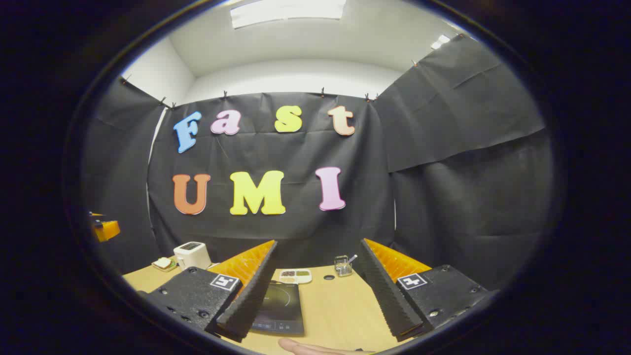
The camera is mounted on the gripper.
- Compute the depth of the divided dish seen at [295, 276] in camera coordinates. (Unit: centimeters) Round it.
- 66 centimeters.
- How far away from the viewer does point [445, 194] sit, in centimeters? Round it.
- 59 centimeters.
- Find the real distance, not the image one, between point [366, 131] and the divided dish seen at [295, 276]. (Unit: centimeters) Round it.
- 116 centimeters.
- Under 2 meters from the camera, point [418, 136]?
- Yes.
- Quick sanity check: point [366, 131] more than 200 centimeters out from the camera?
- No.
